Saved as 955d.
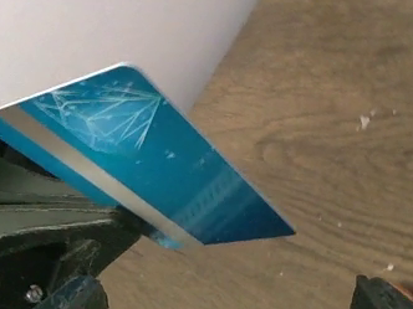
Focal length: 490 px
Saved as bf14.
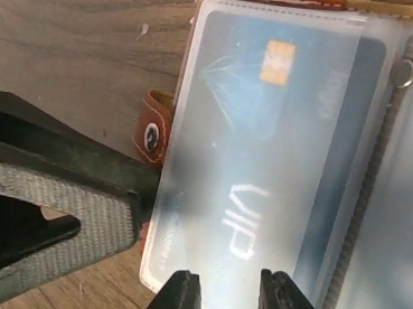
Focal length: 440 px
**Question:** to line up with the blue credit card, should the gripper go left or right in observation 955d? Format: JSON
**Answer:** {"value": "left"}

